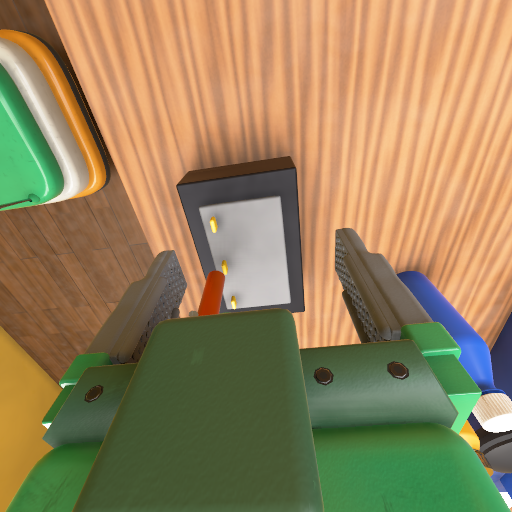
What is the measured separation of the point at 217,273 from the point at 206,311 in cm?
4.6

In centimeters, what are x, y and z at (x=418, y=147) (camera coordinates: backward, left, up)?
(-23.8, -15.0, 10.0)

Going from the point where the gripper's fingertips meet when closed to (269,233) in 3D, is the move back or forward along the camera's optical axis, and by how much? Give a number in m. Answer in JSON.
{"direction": "forward", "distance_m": 0.071}

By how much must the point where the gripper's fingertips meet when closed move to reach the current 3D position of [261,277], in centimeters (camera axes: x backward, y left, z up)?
(-9.8, -0.5, -2.0)

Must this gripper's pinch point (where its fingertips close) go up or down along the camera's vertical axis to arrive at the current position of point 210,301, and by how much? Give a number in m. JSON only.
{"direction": "down", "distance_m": 0.032}

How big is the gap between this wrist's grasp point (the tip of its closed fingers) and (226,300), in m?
0.127

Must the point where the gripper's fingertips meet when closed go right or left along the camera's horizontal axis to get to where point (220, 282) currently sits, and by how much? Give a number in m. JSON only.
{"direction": "left", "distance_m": 0.030}

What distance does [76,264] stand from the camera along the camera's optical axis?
3.996 ft

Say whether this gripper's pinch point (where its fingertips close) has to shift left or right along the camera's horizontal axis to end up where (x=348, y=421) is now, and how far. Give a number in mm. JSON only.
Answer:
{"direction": "right", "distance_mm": 20}

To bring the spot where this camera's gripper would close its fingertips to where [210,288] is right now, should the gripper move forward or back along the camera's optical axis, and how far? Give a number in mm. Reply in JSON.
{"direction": "forward", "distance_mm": 48}

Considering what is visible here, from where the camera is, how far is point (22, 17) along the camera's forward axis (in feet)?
2.450

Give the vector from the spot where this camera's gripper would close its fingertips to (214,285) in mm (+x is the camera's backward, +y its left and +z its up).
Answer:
(-51, 34, -22)

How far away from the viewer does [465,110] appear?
0.222 m

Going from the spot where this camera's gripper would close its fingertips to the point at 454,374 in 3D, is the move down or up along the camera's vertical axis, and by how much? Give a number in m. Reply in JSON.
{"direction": "down", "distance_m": 0.030}

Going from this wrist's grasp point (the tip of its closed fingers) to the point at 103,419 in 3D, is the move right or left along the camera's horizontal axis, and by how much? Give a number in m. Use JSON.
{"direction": "left", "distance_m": 0.037}

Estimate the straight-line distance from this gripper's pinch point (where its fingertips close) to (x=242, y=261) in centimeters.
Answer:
8.8

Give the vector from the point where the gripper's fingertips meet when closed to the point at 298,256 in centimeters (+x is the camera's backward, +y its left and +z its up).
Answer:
(-9.0, -4.1, 0.1)

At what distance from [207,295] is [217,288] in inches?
0.47

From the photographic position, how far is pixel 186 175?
23.3cm
